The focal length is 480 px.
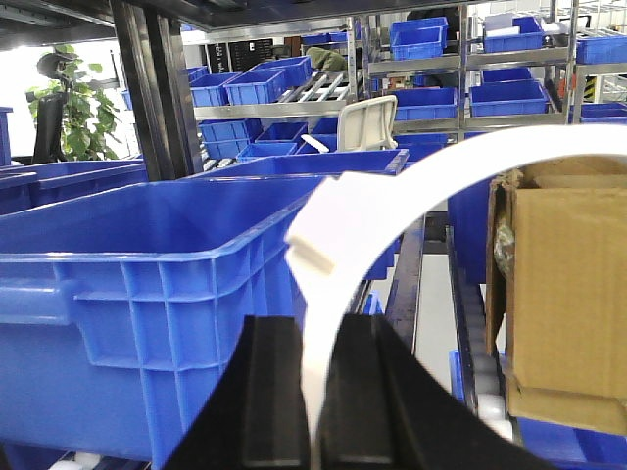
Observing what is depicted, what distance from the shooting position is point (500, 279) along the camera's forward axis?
40.9cm

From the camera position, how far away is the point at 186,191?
759 mm

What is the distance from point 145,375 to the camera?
0.338 m

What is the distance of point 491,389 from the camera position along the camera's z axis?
1.471ft

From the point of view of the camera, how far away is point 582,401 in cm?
37.9

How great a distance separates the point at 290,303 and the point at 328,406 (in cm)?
35.8

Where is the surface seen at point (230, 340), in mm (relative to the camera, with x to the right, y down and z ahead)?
(-56, 83, 337)

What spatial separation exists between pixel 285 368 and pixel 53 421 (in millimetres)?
367

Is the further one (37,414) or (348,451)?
(37,414)

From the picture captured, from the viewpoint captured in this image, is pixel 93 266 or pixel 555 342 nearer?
pixel 93 266

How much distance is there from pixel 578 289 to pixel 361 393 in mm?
328

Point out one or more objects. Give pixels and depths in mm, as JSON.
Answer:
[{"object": "cardboard box", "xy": [563, 295], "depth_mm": 361}]

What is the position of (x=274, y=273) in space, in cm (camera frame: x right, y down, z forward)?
(-3.0, 4.4, 40.5)

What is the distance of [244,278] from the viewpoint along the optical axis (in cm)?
33.8

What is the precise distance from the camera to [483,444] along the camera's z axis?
7.0cm

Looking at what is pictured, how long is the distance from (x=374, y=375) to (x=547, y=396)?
0.362m

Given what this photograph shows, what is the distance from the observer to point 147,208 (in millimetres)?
756
